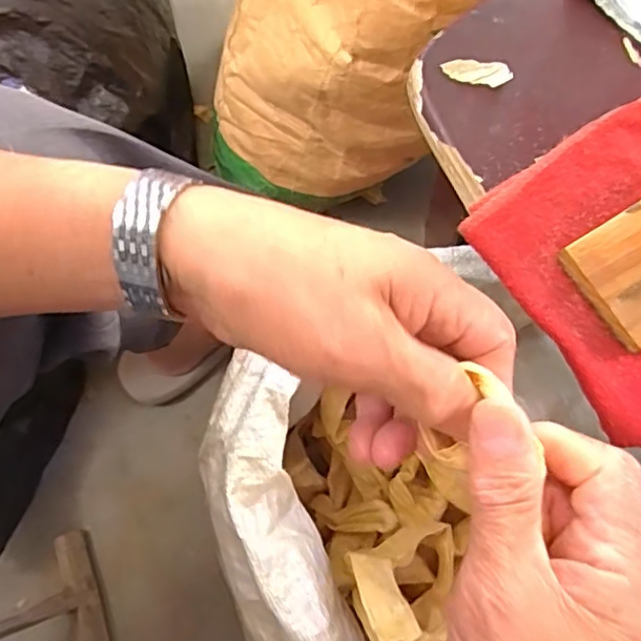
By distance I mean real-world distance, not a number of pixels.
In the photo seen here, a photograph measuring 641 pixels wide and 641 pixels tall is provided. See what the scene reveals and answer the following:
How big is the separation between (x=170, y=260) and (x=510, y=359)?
13.0 cm

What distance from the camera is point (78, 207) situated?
8.88 inches

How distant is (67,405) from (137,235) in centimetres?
61.3

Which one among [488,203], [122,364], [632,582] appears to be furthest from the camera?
[122,364]

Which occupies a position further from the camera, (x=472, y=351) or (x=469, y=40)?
(x=469, y=40)

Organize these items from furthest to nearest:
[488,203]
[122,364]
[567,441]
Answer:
[122,364]
[488,203]
[567,441]

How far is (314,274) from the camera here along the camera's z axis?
0.680 ft

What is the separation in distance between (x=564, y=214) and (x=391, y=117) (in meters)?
0.27

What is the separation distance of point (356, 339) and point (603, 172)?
0.20 meters

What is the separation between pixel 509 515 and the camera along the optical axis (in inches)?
7.75

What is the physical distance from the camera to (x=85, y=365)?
761 millimetres

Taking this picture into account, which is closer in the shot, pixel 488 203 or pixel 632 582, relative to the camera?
pixel 632 582

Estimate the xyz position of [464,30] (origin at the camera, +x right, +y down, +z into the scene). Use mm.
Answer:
(82, -164, 343)

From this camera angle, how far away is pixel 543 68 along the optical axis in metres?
0.34

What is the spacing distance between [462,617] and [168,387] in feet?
1.94

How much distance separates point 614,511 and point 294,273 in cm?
13.0

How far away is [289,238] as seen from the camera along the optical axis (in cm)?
21.4

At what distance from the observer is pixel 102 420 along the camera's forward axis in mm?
754

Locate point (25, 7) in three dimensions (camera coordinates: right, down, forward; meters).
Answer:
(-0.270, -0.287, 0.579)

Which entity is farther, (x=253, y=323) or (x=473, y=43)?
(x=473, y=43)

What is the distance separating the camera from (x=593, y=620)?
18.6cm

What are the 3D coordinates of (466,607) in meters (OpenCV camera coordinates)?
(0.045, 0.089, 0.194)

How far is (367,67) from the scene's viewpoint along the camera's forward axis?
48.6cm
